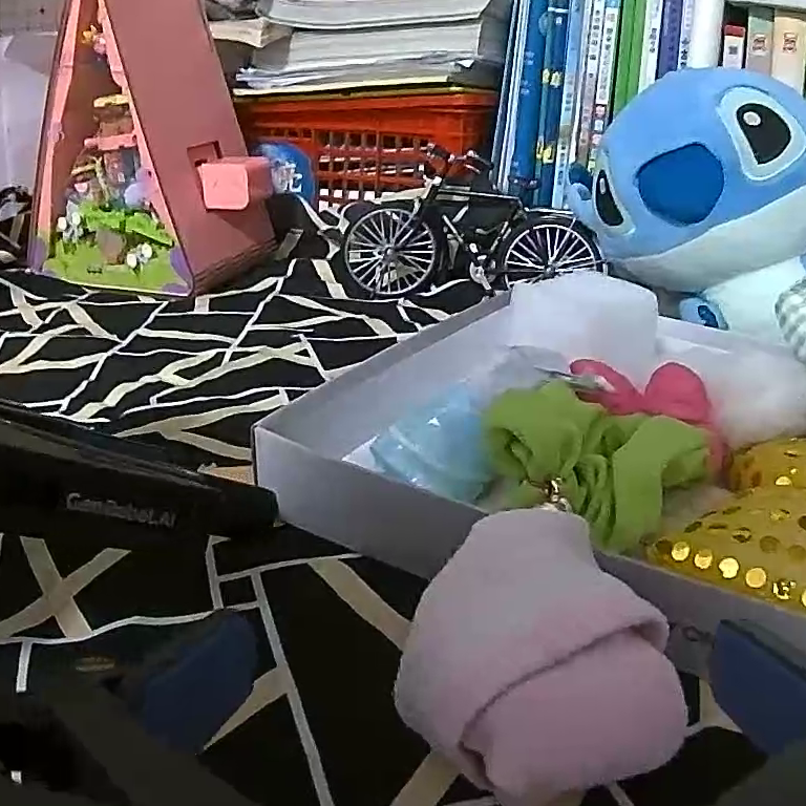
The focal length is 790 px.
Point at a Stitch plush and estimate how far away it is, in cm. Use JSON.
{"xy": [719, 184], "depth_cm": 36.7}
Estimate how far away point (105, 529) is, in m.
0.170
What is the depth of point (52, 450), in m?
0.155
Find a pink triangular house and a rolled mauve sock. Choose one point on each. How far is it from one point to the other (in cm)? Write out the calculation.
Pink triangular house: at (142, 152), depth ≈ 47.4 cm
Rolled mauve sock: at (546, 677), depth ≈ 16.1 cm
Difference across the image ≈ 34.6 cm
Depth difference = 47.4 − 16.1 = 31.3 cm
Total distance = √(difference across the image² + depth difference²) = √(34.6² + 31.3²) = 46.7 cm
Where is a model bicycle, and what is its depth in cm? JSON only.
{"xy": [478, 236], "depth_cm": 52.3}
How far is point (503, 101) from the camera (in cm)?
52.3
